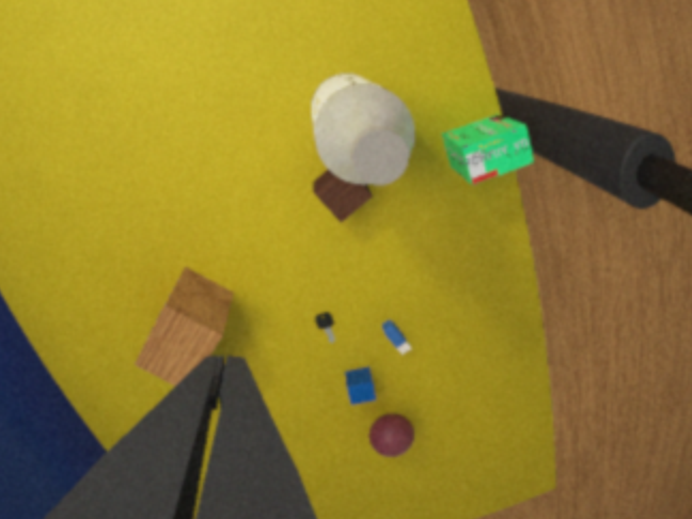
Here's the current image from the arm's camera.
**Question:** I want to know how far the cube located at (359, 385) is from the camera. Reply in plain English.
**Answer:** The cube located at (359, 385) sits about 545 mm away.

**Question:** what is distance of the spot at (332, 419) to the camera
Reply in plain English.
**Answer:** Around 603 mm.

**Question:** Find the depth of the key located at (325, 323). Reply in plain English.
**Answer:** Estimated at 537 mm.

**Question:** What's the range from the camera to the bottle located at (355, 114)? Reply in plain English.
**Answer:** The bottle located at (355, 114) sits about 278 mm away.

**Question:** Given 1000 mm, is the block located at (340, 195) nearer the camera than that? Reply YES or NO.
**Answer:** YES

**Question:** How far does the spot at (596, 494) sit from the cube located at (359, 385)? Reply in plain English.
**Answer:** Around 2137 mm.

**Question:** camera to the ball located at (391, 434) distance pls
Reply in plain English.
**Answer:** The depth is 559 mm.

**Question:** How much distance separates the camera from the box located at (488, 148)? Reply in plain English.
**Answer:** 401 mm.

